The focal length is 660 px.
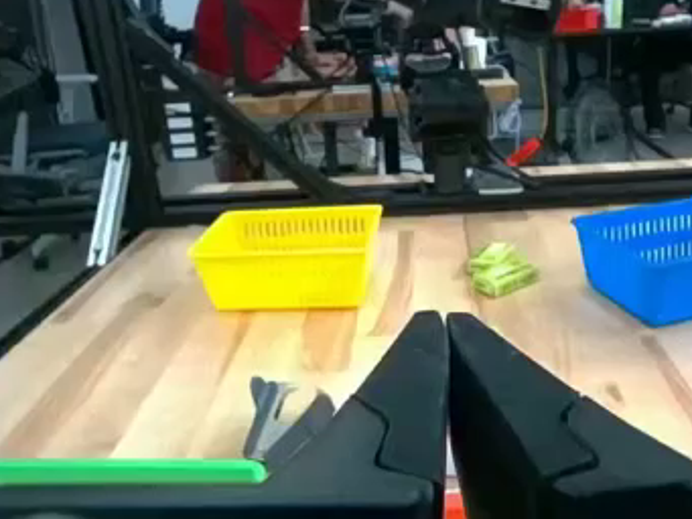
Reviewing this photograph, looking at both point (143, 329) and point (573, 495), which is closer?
point (573, 495)

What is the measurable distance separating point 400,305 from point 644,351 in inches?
7.65

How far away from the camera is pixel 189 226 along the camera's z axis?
80.0cm

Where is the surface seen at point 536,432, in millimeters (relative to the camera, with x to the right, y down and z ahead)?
(20, 18, 67)

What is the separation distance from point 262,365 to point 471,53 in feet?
1.373

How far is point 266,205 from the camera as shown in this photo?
0.793 metres

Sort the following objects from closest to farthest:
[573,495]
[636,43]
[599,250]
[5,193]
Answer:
[573,495], [599,250], [5,193], [636,43]

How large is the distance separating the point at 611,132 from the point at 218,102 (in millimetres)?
3630

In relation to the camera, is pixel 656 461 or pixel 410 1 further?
pixel 410 1

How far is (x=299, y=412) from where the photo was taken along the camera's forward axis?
426mm

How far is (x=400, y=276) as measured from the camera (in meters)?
0.605

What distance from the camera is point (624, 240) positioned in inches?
21.53

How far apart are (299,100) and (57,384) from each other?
1.398m

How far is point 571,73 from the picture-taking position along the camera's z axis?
13.682 feet

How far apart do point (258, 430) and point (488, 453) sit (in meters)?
0.322

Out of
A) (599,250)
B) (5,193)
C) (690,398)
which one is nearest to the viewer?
(690,398)

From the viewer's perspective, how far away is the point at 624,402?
0.399 metres

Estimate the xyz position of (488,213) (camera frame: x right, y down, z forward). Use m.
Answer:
(0.162, -0.052, 0.741)

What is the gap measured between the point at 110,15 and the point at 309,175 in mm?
269

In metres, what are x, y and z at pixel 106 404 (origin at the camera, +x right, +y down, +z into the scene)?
(-0.160, 0.097, 0.460)

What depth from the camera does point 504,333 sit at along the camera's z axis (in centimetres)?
49.2

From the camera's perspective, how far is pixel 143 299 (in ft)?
2.020
